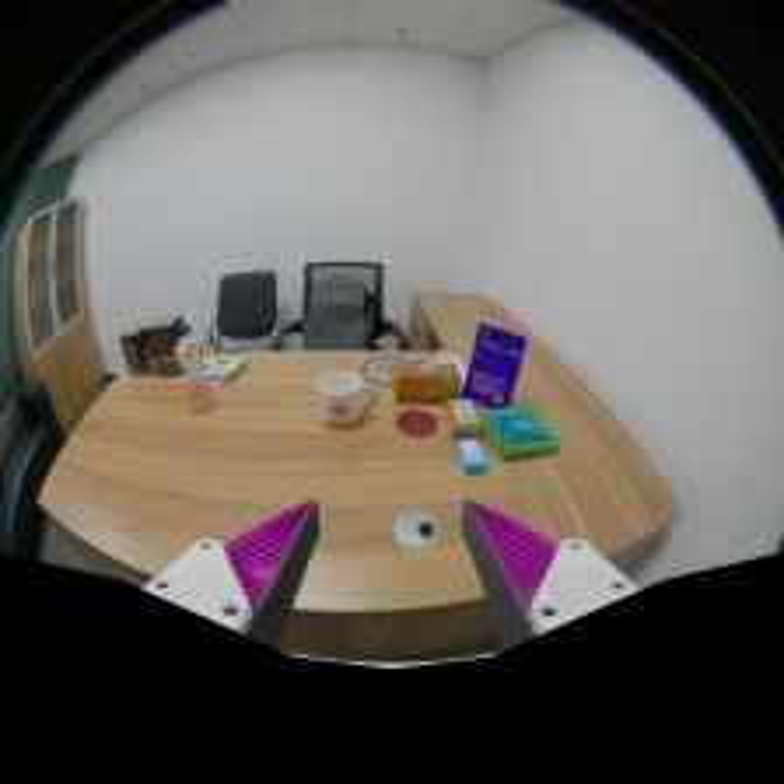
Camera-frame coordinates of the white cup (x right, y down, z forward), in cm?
(-10.0, 2.6, 59.2)

